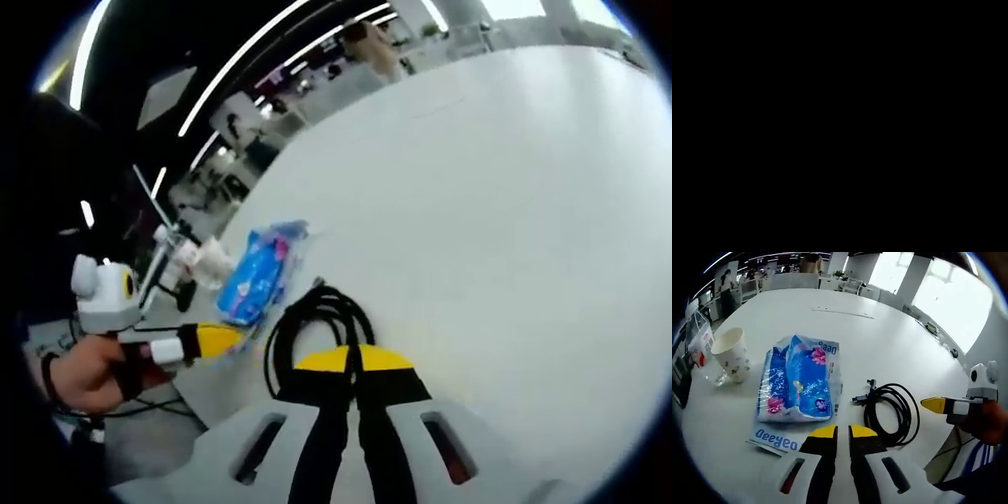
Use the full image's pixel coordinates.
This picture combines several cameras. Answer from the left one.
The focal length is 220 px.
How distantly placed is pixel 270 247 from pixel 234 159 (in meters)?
3.936

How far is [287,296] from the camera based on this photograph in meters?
0.255

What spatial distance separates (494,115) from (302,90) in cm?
353.9

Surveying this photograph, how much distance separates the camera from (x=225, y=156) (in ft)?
10.936

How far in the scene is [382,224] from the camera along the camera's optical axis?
24.0 centimetres

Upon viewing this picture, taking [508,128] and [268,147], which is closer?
[508,128]

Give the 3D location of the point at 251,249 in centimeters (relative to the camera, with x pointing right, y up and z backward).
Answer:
(-13.9, -0.3, -31.0)

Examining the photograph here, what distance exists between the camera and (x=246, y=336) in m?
0.235

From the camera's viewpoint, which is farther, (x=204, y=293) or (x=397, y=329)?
(x=204, y=293)

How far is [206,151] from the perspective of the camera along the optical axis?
11.046 ft

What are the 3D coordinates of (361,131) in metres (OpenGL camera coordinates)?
(0.041, 0.289, -0.496)

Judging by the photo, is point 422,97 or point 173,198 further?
point 173,198

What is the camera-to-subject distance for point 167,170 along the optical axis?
3.245 metres

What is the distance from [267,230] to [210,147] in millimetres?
4312

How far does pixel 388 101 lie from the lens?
56.9 centimetres

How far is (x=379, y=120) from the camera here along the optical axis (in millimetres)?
483

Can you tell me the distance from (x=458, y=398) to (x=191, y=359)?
0.220m
